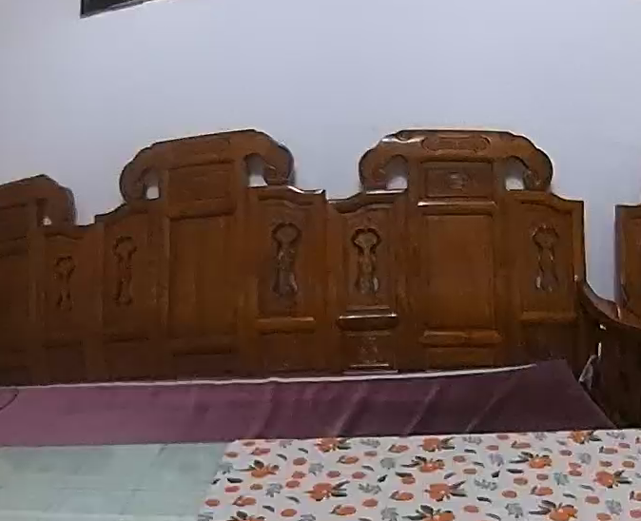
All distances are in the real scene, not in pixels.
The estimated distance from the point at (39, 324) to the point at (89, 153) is 0.5 m.
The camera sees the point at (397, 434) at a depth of 1.2 m.
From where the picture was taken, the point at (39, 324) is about 1.7 m away.
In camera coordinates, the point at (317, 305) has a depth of 1.6 m.
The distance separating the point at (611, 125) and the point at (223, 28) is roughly 1.1 m.
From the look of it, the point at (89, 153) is 1.7 m from the camera.
